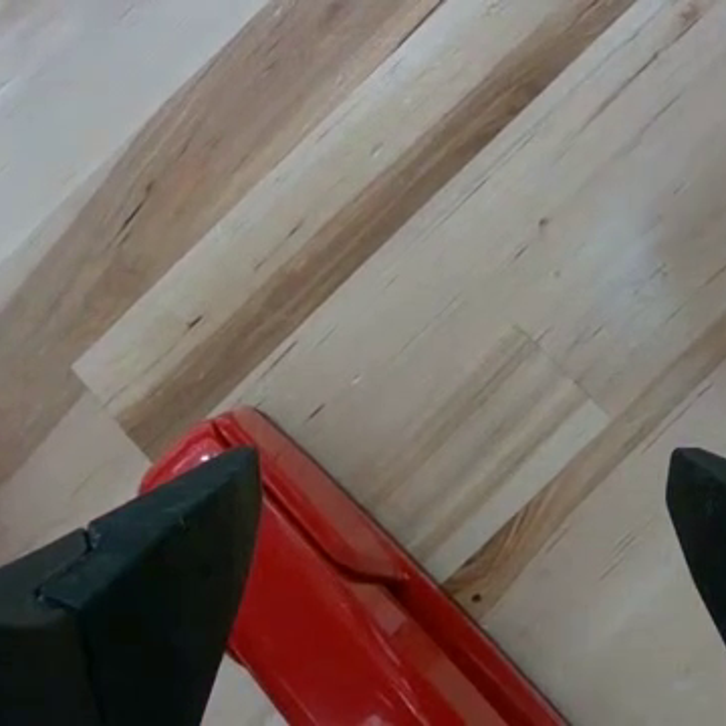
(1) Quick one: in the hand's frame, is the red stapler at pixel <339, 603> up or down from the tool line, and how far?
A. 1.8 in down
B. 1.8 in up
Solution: A. 1.8 in down
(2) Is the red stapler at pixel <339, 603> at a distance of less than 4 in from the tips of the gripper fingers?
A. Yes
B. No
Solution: A. Yes
